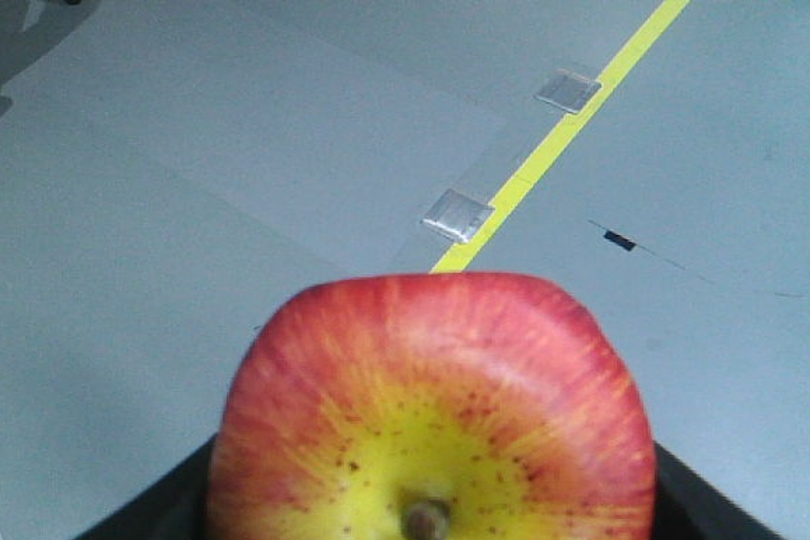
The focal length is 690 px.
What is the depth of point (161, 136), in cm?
169.1
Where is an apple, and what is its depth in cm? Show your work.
Position in the image: (431, 493)
Edge pixels: (210, 472), (655, 472)
Span in the image = 655 - 210 = 445 px
Real span: about 6.4 cm
Distance = focal length * real span / span in the image = 690 * 6.4 / 445 = 9.9 cm
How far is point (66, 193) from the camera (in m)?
1.618
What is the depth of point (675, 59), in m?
1.656
